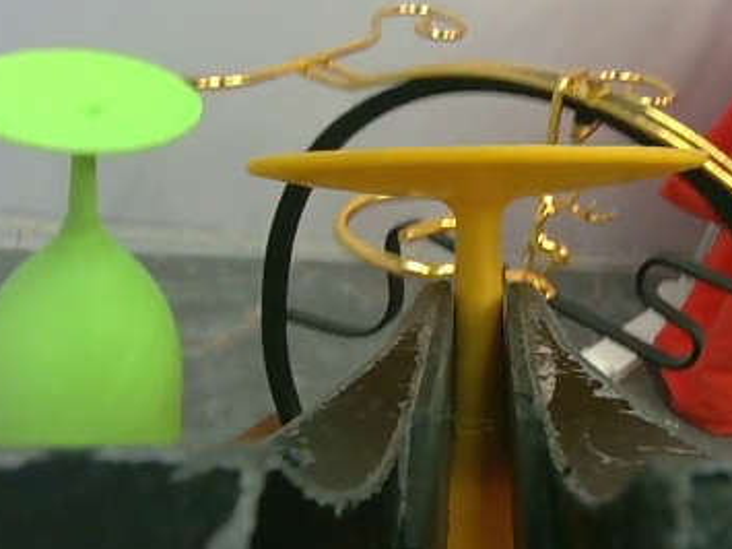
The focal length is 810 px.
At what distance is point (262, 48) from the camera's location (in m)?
0.59

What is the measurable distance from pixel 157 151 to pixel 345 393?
556 millimetres

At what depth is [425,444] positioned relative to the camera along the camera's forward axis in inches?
3.30

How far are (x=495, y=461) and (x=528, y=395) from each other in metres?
0.03

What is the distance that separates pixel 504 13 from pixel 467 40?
0.04 m

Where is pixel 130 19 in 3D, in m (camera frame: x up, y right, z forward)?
(0.174, -0.159, 0.564)

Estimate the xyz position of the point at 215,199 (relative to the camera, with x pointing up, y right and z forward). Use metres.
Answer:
(0.060, -0.116, 0.654)

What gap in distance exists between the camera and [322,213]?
0.68 meters

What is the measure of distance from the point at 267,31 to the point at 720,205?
1.299 ft

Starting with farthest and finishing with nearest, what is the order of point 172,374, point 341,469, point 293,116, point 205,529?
point 293,116, point 172,374, point 341,469, point 205,529

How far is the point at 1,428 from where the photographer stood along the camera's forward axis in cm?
32.5

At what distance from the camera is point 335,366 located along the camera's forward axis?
0.59 metres

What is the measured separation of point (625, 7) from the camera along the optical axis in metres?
0.63

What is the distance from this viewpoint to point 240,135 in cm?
62.7

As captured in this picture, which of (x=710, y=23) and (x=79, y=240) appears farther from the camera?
(x=710, y=23)

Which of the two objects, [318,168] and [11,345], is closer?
[318,168]

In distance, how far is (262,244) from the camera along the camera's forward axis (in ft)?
2.24

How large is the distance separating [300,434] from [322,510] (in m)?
0.04

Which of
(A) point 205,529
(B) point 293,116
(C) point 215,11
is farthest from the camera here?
(B) point 293,116

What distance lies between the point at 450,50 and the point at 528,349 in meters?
0.55

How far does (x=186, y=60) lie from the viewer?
0.59m

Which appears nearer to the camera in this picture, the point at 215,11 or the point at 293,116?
the point at 215,11

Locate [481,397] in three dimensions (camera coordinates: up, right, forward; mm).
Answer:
(-19, 18, 126)
